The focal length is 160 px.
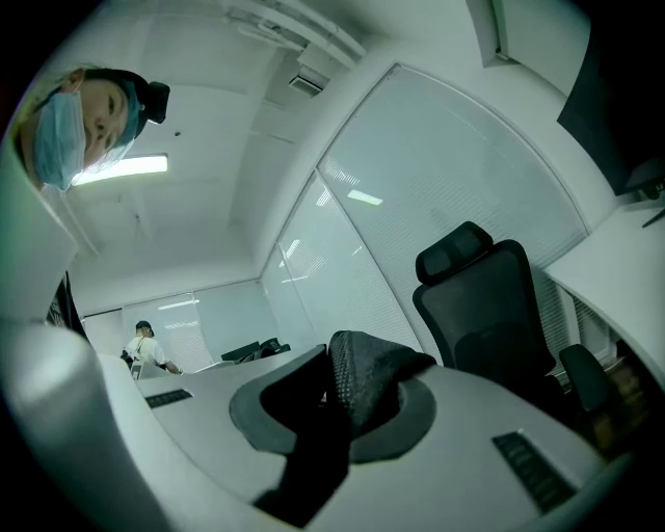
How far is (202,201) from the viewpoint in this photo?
2.360 m

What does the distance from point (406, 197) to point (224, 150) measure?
275.6 centimetres

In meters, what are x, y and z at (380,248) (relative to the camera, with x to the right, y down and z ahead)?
(0.333, -0.130, 1.091)

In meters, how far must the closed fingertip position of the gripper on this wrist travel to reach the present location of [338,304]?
1.405

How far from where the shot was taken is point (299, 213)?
5.733 ft

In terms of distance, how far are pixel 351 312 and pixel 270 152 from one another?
2402mm

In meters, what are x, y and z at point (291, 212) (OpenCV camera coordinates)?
(-0.537, -0.685, 1.871)

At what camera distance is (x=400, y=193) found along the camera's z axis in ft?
3.018

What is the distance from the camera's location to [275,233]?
2208 millimetres

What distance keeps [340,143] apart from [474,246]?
132.3 centimetres

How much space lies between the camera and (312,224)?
160.8cm

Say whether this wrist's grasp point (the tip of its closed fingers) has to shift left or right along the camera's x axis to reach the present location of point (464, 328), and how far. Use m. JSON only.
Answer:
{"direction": "right", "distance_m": 0.577}

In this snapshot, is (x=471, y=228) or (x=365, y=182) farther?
(x=365, y=182)

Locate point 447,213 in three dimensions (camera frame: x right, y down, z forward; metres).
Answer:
(0.632, -0.300, 0.742)

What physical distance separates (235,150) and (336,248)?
2.386 m

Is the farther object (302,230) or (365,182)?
(302,230)

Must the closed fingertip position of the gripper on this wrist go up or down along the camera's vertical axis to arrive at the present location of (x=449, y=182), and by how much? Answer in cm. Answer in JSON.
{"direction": "up", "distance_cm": 52.7}

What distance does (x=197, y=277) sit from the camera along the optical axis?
8.049 ft

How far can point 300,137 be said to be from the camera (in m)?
1.549

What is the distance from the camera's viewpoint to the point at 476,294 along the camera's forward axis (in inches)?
20.39

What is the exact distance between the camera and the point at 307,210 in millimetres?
1645

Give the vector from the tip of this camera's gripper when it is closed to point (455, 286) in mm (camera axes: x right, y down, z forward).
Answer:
(547, 33, 488)

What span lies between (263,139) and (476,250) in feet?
8.901

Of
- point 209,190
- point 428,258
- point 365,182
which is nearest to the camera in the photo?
point 428,258

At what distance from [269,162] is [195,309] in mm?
2775

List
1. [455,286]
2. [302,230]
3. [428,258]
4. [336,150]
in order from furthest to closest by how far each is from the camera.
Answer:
1. [302,230]
2. [336,150]
3. [428,258]
4. [455,286]
